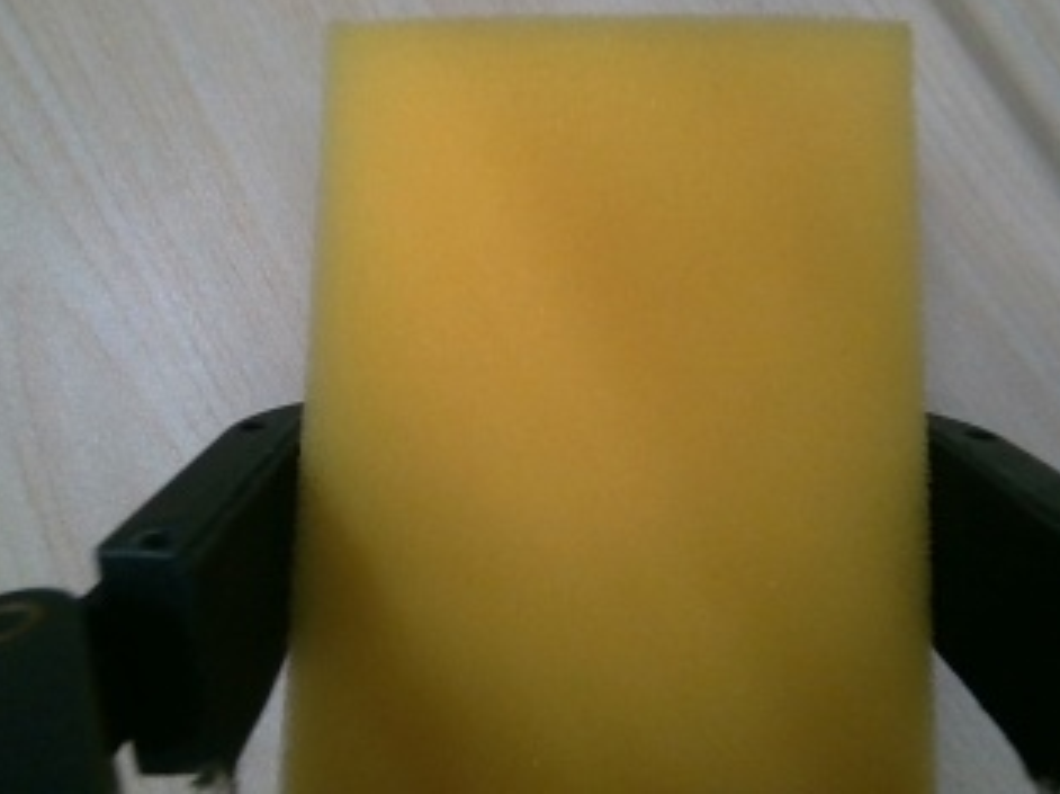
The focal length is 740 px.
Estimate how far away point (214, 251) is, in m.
0.119
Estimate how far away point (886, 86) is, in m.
0.080
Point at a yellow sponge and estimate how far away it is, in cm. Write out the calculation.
Pixel: (609, 403)
Endpoints: (308, 405), (919, 405)
Size in pixels = 919 − 308 = 611 px
Real size ≈ 6.7 cm
Depth = focal length × real size ÷ size in pixels = 740 × 6.7 ÷ 611 = 8.1 cm
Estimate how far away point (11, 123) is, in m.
0.123
